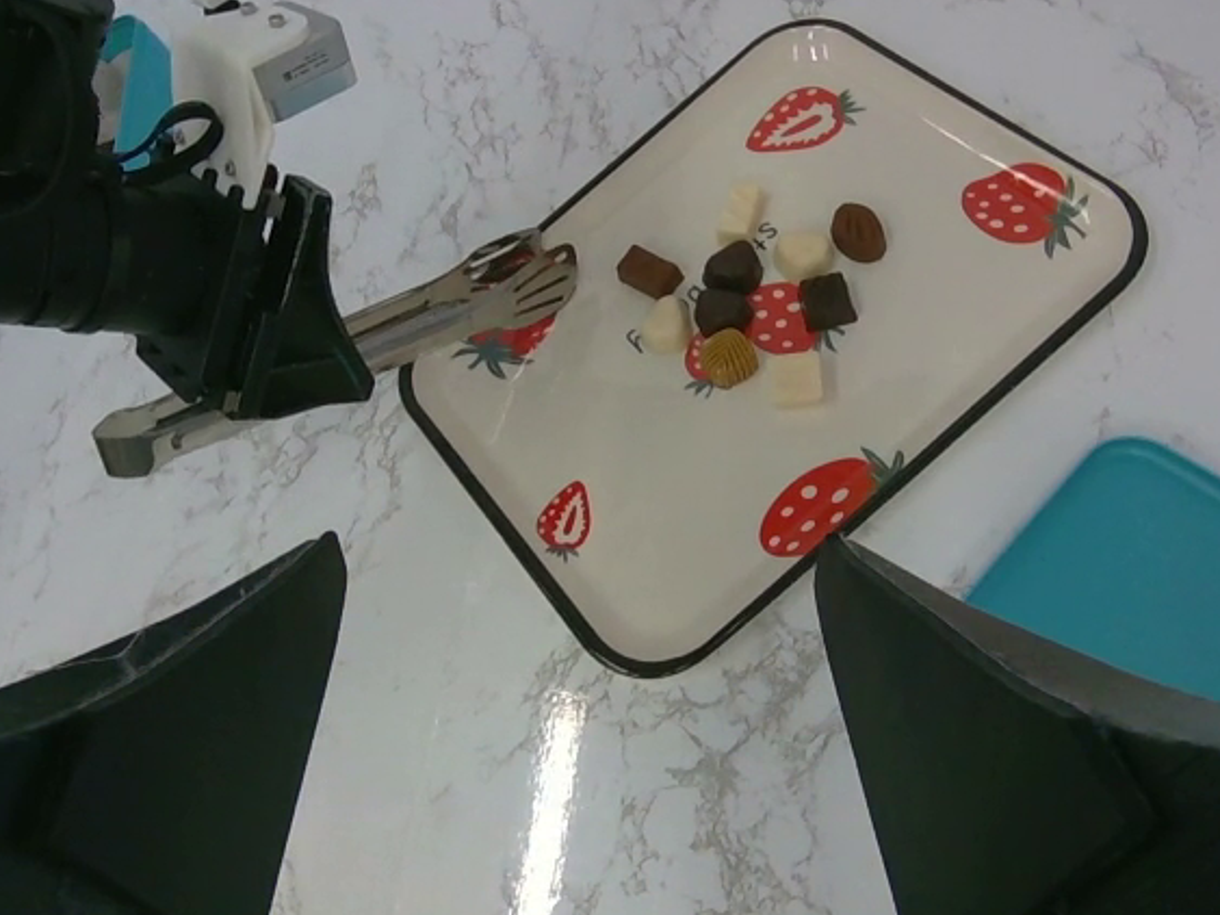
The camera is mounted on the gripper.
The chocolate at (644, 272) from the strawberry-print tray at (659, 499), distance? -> Roughly 13.6 cm.
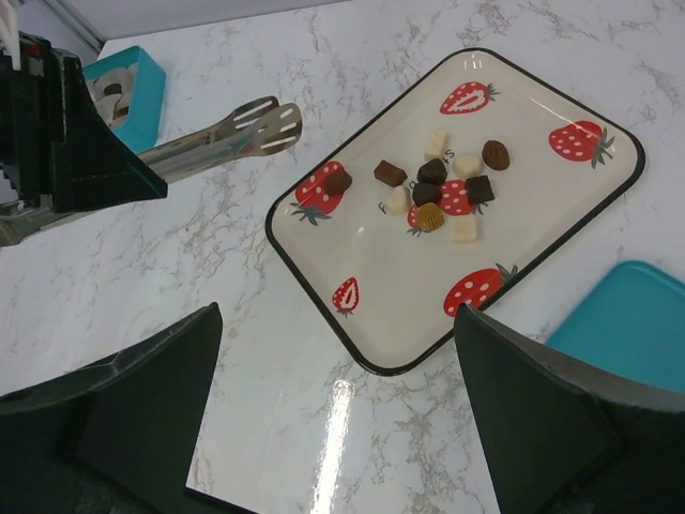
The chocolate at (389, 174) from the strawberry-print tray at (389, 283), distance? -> Roughly 13.0 cm.
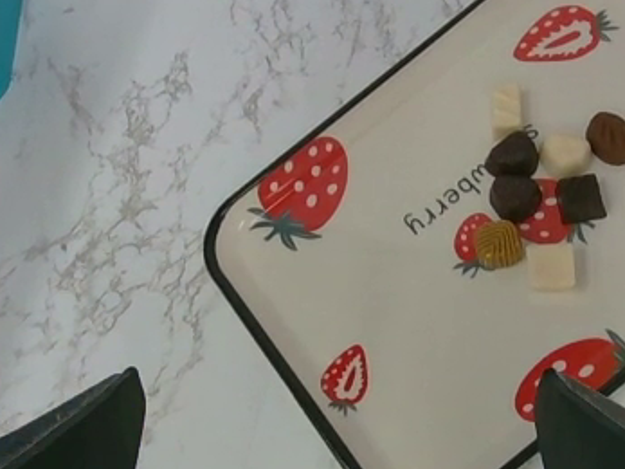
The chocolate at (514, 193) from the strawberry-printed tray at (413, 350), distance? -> Roughly 11.7 cm.
